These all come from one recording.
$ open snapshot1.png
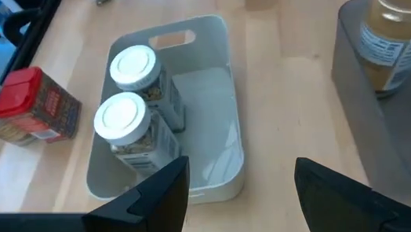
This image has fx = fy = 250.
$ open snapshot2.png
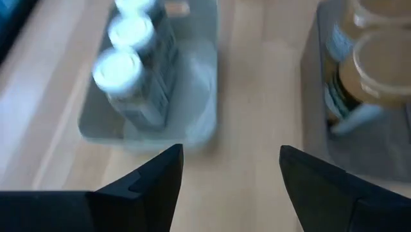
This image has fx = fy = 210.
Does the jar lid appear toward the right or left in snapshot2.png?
Left.
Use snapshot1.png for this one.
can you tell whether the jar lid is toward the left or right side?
Left.
